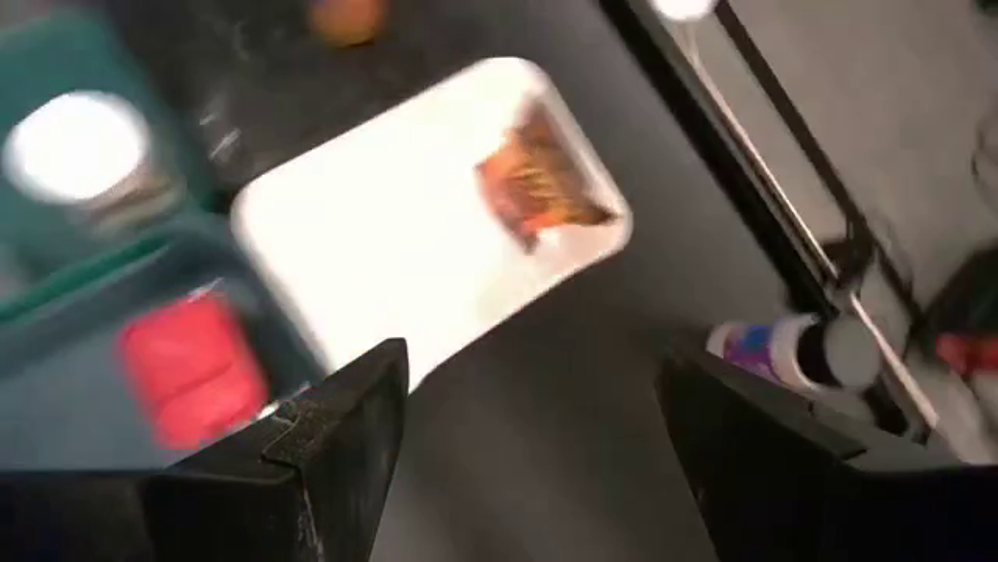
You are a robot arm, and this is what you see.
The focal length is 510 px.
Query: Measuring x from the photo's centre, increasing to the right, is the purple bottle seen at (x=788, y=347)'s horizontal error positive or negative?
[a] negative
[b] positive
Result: [b] positive
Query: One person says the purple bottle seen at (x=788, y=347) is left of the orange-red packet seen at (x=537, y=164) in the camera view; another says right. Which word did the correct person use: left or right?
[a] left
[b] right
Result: [b] right
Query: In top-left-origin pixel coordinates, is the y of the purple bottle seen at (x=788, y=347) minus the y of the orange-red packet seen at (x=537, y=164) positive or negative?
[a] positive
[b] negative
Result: [a] positive
